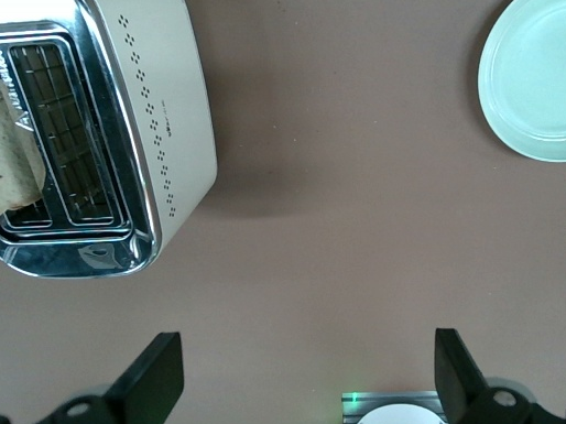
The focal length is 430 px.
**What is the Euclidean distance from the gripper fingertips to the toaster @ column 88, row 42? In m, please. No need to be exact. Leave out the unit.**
0.25

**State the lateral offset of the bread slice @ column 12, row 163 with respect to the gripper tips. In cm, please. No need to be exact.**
left 24

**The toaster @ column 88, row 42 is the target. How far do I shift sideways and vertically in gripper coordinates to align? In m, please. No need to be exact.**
left 0.16; up 0.14

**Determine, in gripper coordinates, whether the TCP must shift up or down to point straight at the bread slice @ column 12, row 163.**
up

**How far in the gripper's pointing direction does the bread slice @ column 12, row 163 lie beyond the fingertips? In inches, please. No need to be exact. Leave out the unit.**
6

